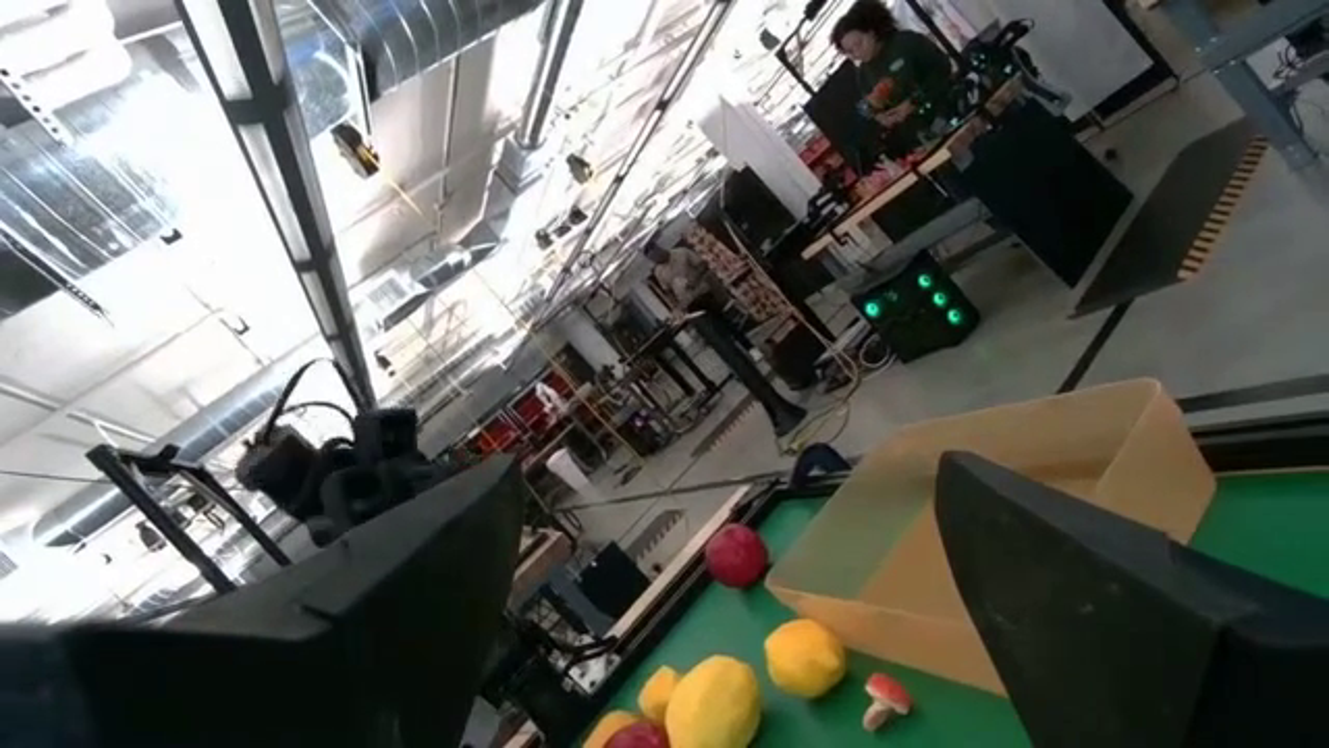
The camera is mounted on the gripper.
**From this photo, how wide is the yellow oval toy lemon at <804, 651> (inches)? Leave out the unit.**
2.2

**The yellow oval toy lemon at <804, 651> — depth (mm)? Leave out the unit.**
475

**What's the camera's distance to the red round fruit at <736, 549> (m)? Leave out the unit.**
0.724

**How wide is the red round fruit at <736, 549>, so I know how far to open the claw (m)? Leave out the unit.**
0.064

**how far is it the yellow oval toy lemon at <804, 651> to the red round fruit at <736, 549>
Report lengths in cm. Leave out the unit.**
25.0

